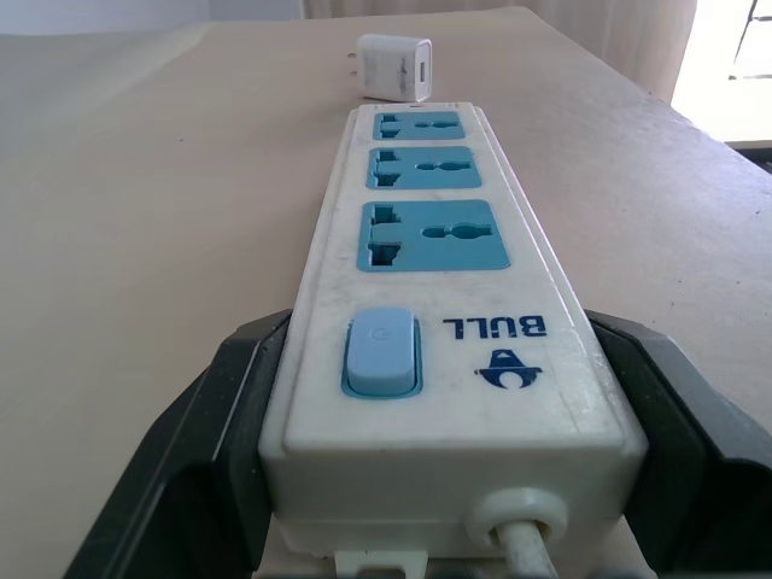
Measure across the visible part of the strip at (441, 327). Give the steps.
Physical span ≈ 5.5 cm
Edges: (279, 367), (574, 296)
Span in pixels = √((574 − 279)² + (367 − 296)²) = 303 px
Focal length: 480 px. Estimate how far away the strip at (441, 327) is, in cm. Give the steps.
Distance = focal length × physical span / span in pixels = 480 × 5.5 / 303 = 8.7 cm
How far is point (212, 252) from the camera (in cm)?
17.2
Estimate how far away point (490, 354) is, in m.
0.078
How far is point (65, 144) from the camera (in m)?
0.278
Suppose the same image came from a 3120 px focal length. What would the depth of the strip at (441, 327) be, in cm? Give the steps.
Distance = focal length × physical span / span in pixels = 3120 × 5.5 / 303 = 56.6 cm
